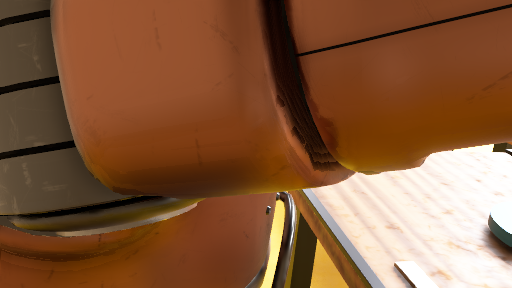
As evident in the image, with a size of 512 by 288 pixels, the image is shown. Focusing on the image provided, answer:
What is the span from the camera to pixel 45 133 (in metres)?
0.156

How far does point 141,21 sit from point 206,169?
0.140 ft

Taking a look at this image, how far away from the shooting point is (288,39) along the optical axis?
12.4 cm

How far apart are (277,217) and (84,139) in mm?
2776

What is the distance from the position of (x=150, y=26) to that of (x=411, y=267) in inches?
28.75

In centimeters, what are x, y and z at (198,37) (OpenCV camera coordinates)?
(-1.4, -2.6, 11.8)

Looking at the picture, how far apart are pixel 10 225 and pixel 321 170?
0.176 metres

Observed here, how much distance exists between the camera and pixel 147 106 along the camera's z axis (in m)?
0.128

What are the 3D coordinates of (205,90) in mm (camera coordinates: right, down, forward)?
(-12, -13, 119)

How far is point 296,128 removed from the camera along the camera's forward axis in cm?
12.3

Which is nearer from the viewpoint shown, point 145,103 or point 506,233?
point 145,103

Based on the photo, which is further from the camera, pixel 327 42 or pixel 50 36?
pixel 50 36

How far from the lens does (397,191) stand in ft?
3.606

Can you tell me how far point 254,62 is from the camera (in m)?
0.113

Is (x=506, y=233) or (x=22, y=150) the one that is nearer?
(x=22, y=150)

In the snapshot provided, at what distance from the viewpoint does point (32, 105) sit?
156mm

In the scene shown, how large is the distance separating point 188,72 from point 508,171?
140.2 cm

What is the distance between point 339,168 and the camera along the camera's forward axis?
0.493 ft

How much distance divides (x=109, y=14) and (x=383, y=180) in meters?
1.094

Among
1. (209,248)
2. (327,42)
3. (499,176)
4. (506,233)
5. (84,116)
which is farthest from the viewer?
(499,176)

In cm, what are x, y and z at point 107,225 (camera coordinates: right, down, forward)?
(-5.3, 2.9, 17.4)

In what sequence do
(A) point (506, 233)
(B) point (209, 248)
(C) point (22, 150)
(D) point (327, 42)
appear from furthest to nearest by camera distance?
(A) point (506, 233) → (B) point (209, 248) → (C) point (22, 150) → (D) point (327, 42)

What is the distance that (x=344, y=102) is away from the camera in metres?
0.118
